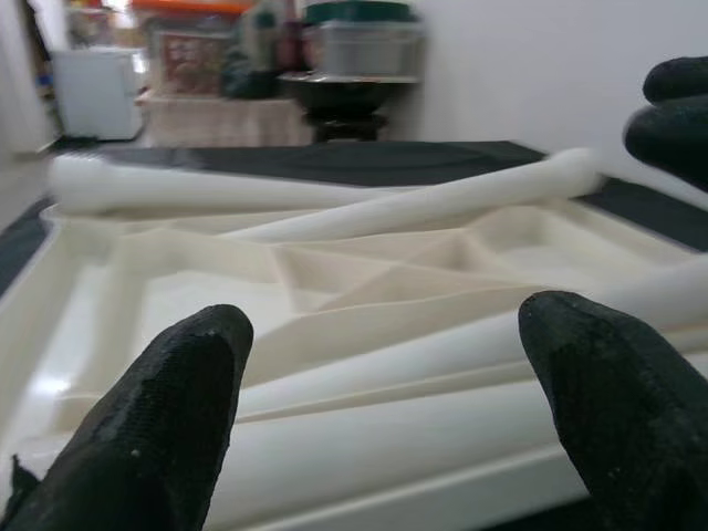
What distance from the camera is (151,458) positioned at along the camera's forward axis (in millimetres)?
60

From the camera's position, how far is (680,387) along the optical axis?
63mm

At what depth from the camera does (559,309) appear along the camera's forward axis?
0.09 m

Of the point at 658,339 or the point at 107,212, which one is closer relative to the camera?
the point at 658,339

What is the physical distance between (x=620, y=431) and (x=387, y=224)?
1.134 ft

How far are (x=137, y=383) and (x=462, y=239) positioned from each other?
13.55 inches

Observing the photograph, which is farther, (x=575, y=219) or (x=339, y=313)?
(x=575, y=219)

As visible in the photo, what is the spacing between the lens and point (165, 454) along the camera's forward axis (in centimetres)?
6.3

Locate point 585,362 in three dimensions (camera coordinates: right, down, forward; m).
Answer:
(0.038, 0.016, 0.076)

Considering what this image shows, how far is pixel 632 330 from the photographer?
2.92 inches

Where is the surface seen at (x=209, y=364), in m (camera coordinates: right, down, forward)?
(-0.026, 0.017, 0.078)

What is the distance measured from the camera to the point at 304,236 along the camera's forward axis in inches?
14.83

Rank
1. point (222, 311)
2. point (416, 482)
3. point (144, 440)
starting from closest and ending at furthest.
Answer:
point (144, 440), point (222, 311), point (416, 482)

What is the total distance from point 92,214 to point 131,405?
36.9 cm

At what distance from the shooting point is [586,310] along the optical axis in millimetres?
84

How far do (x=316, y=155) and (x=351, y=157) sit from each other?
68 mm

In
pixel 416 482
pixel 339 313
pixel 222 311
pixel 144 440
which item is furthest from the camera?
pixel 339 313

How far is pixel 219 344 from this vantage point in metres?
0.08

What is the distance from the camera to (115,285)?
1.000 feet

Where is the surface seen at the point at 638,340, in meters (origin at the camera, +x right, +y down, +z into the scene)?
(0.045, 0.012, 0.072)

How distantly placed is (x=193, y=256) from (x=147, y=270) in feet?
0.12

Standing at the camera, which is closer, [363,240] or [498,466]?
[498,466]
